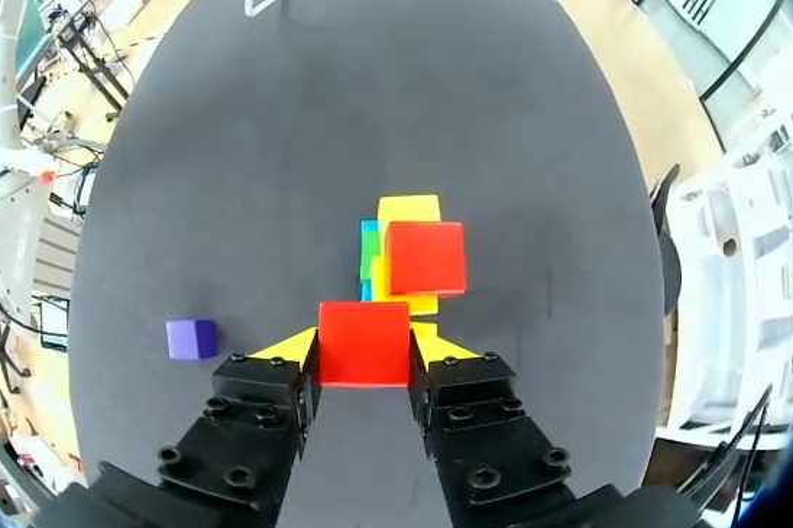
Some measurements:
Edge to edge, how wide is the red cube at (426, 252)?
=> 0.030 m, roughly.
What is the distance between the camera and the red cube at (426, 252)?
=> I'd say 0.119 m.
